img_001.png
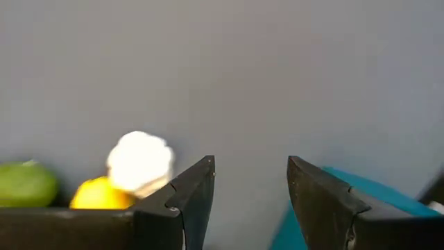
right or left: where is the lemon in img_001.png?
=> left
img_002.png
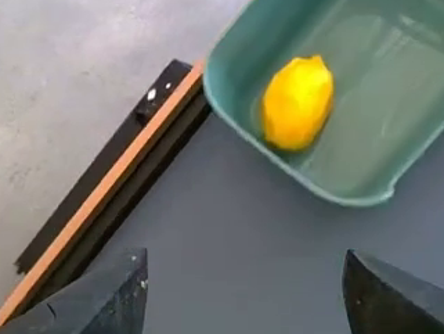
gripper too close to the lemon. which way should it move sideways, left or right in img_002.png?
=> left
